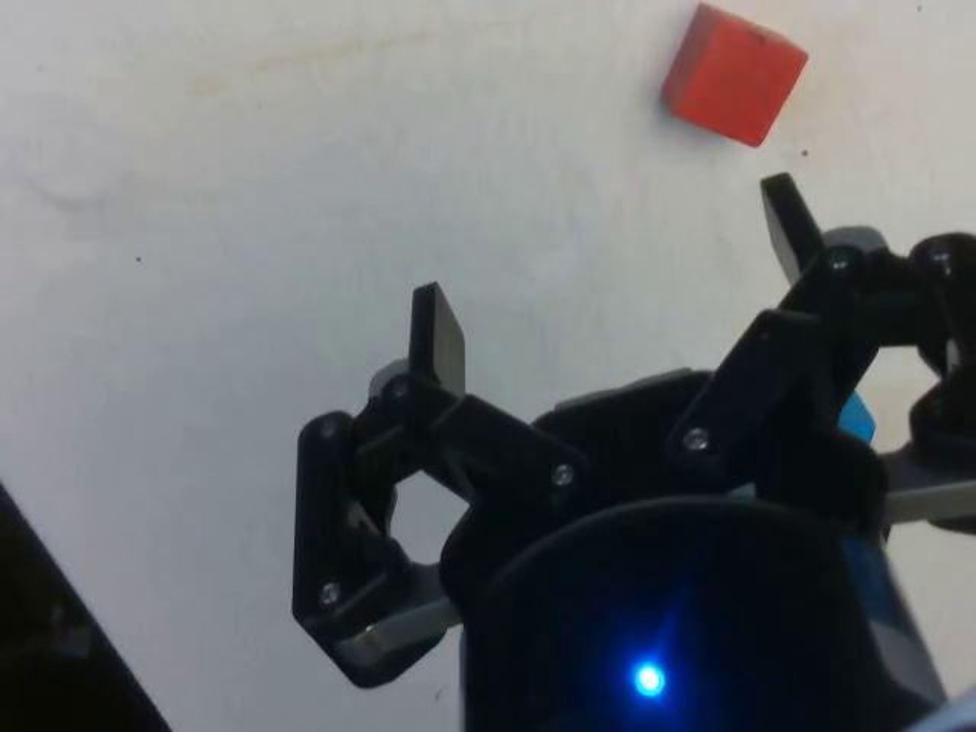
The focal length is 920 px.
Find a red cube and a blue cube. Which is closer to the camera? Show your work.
Red cube: pixel (734, 73), depth ≈ 44.5 cm
Blue cube: pixel (859, 415), depth ≈ 55.1 cm
Comparison: 44.5 < 55.1
Closer: red cube
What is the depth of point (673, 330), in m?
0.571
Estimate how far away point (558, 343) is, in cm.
57.8
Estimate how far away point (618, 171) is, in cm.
52.3
